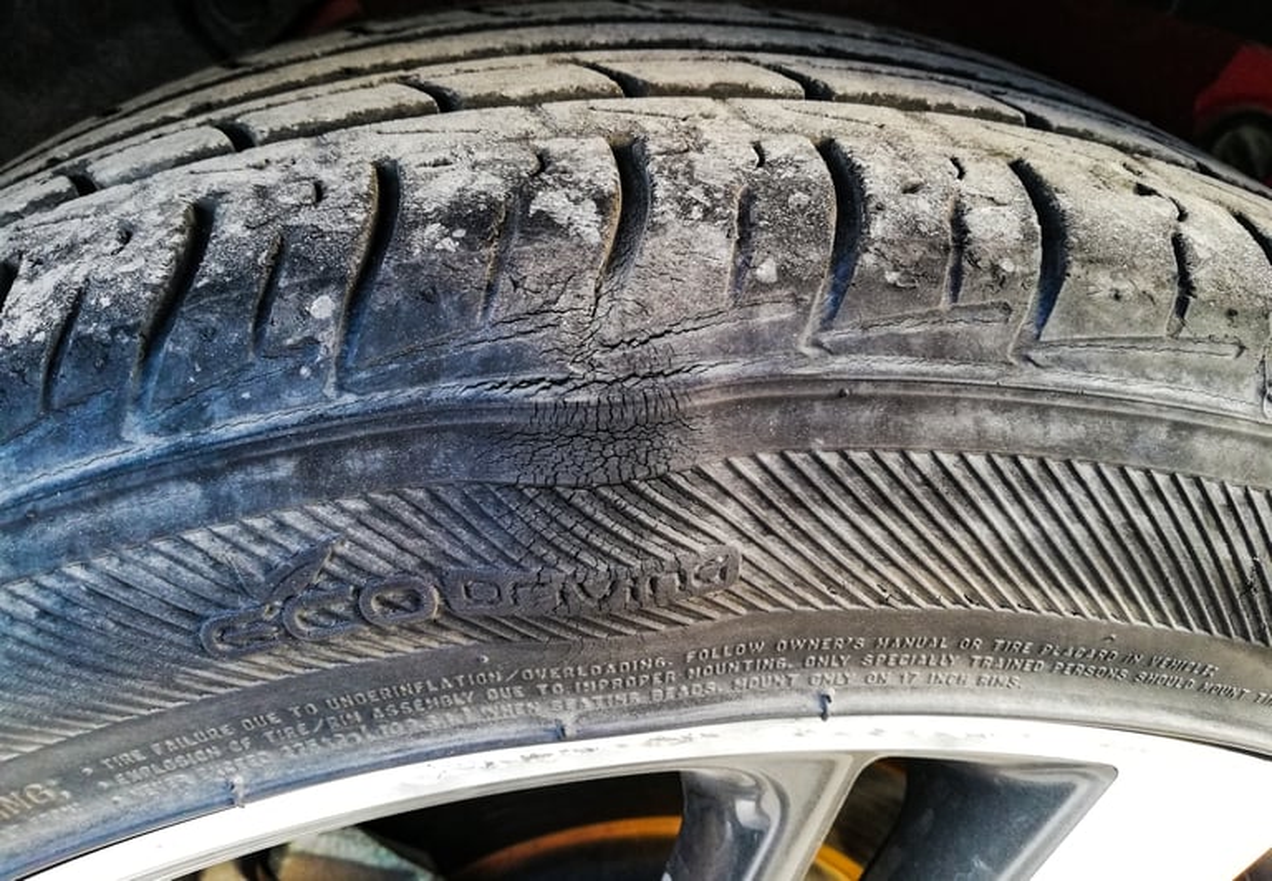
How far back from the lens is the tread block at (262, 297)? Measure in centimeters.
=> 23.6
I need the width of the tread block at (262, 297). Measure in centimeters.
=> 2.3
